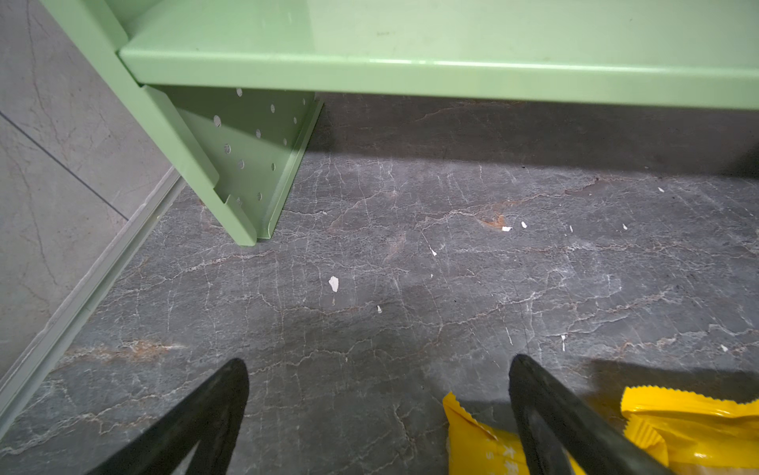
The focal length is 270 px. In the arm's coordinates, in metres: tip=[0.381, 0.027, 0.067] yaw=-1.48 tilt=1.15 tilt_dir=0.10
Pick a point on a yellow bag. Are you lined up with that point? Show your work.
Yellow bag: at (471, 435)
Where the gripper would land if lowered vertically: (381, 402)
Gap right in the picture ≈ 0.040 m
Gap up in the picture ≈ -0.014 m
Picture right, in the arm's axes = (cos(yaw), sin(yaw)) = (cos(-1.48), sin(-1.48)) = (0.091, -0.996)
Picture up, in the arm's axes = (-sin(yaw), cos(yaw)) = (0.996, 0.091)
Move = gap right * picture right + gap up * picture up = 0.040 * (0.091, -0.996) + (-0.014) * (0.996, 0.091) = (-0.010, -0.041) m
Target = tip + move = (0.381, 0.027) + (-0.010, -0.041) = (0.371, -0.014) m
Distance to move = sqrt((-0.010)^2 + (-0.041)^2) = 0.042 m
Lined up (within 0.02 m)? 0.042 >= 0.02, so no
